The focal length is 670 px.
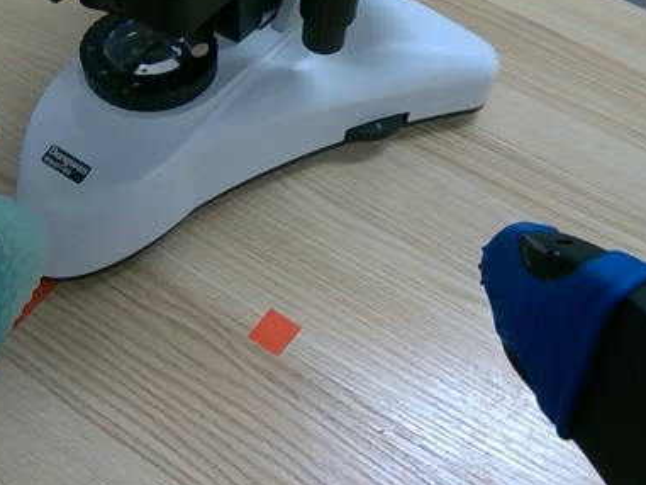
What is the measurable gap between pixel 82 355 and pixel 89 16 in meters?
0.247

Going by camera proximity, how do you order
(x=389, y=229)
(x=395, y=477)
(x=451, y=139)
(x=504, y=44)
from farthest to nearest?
(x=504, y=44) → (x=451, y=139) → (x=389, y=229) → (x=395, y=477)

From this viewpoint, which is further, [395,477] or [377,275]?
[377,275]

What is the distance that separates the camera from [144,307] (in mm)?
332

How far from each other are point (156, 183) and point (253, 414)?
0.382ft

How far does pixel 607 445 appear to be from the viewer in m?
0.097

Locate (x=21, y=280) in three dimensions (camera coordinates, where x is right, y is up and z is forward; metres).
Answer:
(-0.054, -0.007, 0.118)

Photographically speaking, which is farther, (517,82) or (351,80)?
(517,82)

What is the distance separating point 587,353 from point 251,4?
0.268m

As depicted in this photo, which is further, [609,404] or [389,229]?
[389,229]

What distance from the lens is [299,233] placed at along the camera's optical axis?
368 millimetres

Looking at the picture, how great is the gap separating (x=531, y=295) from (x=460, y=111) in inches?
13.13

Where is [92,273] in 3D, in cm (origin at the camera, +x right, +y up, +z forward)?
(-11.6, -1.6, 33.3)

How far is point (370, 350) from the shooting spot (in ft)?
1.097

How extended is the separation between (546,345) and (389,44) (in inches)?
11.68

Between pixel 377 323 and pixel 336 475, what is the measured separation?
8.0 cm

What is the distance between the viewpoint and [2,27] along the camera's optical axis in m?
0.428

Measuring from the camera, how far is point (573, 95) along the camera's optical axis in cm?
45.8

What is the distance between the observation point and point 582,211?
40.2 centimetres

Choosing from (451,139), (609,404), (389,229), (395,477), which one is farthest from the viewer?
(451,139)

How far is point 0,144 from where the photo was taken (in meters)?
0.376

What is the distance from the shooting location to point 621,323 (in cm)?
9.3

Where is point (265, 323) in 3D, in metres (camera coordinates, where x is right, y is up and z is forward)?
(-0.029, -0.040, 0.335)
